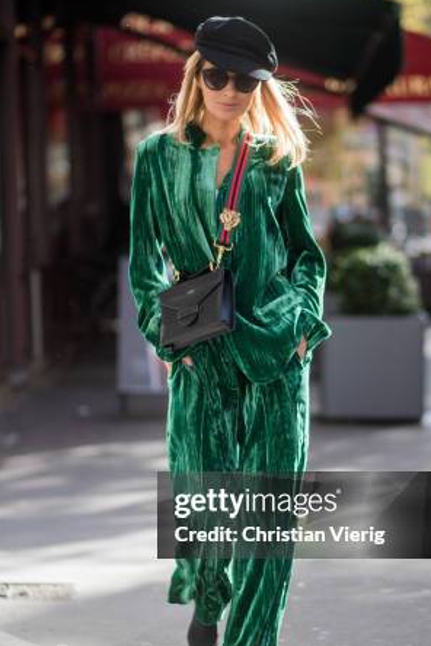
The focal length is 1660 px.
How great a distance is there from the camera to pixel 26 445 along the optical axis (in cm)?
1014

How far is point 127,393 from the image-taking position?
1150 centimetres

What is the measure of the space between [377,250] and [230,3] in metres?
2.15

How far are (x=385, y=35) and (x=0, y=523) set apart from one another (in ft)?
19.7

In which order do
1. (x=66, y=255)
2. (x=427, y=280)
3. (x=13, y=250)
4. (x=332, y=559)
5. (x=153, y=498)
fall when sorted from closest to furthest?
(x=332, y=559)
(x=153, y=498)
(x=13, y=250)
(x=66, y=255)
(x=427, y=280)

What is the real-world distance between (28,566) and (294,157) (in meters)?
2.72

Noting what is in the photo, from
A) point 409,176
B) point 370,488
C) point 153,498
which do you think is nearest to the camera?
point 370,488

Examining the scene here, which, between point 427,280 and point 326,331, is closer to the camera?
point 326,331

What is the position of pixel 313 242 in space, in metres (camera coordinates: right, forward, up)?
(0.27, 4.55, 0.22)

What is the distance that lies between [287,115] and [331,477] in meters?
1.20

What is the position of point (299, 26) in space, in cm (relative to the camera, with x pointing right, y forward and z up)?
(64, 1282, 227)

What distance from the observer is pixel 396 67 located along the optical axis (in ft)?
40.7

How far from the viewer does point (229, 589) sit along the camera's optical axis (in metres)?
4.66

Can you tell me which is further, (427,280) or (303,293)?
(427,280)

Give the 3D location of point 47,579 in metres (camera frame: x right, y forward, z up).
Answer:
(-0.65, 6.37, -0.99)

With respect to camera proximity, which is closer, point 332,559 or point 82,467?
point 332,559

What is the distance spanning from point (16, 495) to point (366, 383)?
3.49m

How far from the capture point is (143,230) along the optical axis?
4556 mm

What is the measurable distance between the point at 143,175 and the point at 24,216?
9.54 meters

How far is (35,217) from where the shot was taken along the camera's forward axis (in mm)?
14202

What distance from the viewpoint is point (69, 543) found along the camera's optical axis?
7.13 meters

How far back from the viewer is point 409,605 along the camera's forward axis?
5971mm

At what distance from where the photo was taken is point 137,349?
1119 centimetres
